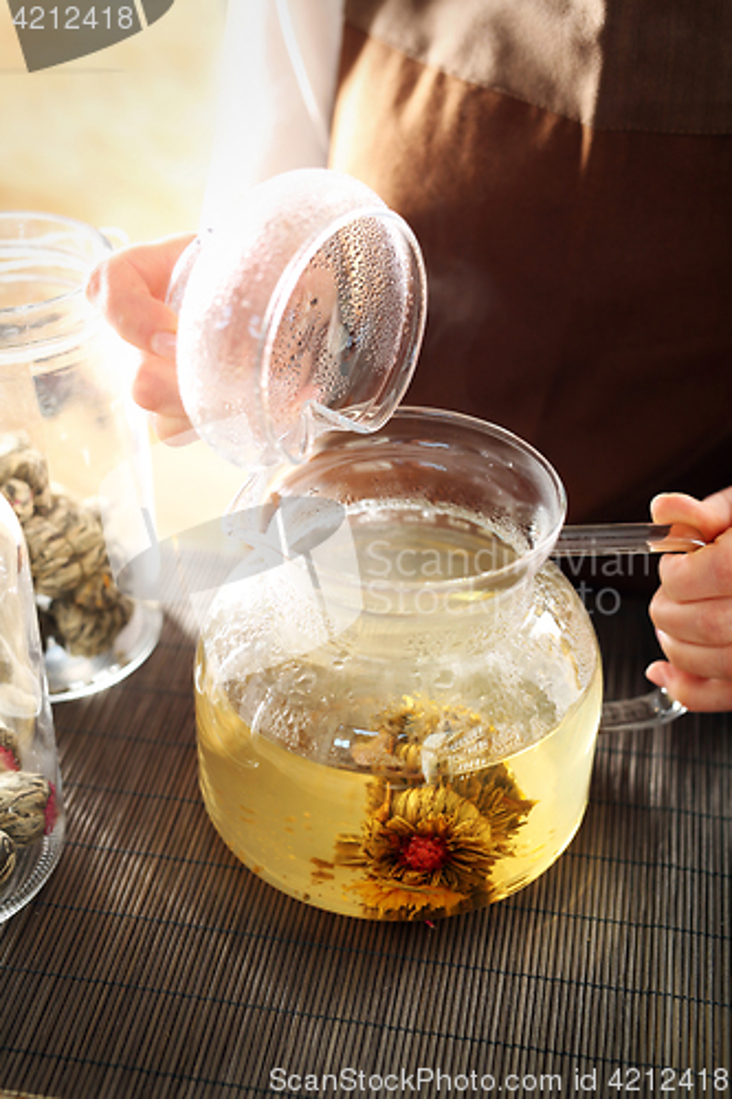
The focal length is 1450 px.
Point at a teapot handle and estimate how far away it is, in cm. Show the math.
Location: (631, 544)
Edges: (625, 524), (642, 726)
Span in pixels = √((642 − 625)² + (726 − 524)²) = 203 px
Physical span ≈ 6.8 cm
Distance = focal length × physical span / span in pixels = 1450 × 6.8 / 203 = 48.6 cm
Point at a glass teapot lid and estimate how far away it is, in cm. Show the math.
Location: (297, 317)
Edges: (229, 460), (361, 183)
Span in pixels = √((361 − 229)² + (460 − 183)²) = 307 px
Physical span ≈ 9.1 cm
Distance = focal length × physical span / span in pixels = 1450 × 9.1 / 307 = 43.0 cm
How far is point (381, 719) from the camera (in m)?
0.470
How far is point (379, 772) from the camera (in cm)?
46.2
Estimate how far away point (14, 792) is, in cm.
48.5
